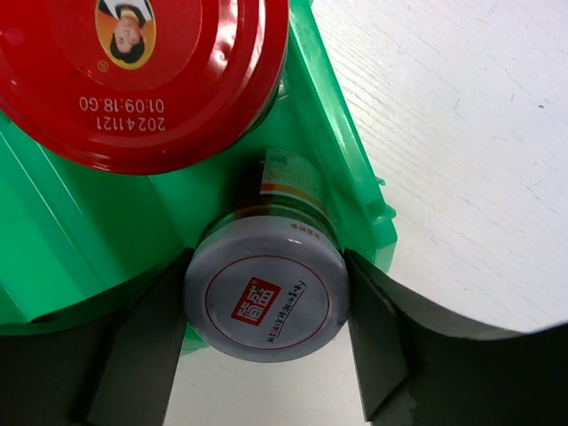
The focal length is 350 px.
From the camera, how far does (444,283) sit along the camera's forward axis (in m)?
0.239

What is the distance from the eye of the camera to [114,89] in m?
0.069

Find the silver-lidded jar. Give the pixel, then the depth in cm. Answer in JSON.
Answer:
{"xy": [266, 288], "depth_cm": 11.1}

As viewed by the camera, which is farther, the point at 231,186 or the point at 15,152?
the point at 231,186

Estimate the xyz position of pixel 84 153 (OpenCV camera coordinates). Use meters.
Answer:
(-0.043, -0.014, 0.073)

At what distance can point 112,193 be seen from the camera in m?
0.156

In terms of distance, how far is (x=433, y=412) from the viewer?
2.57 inches

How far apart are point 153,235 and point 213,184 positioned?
0.158 ft

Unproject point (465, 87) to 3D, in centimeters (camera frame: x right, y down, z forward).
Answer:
(10.7, -7.8, 20.4)

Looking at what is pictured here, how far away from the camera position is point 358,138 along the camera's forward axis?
0.133m

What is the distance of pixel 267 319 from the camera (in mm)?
115

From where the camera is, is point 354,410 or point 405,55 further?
point 354,410

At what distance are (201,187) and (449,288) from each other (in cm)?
18.1

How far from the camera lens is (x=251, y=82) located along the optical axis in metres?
0.070

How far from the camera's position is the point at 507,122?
8.31 inches

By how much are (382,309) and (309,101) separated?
8.4 cm

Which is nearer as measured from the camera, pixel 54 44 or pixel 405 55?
pixel 54 44

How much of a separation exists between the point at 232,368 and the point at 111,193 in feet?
0.524
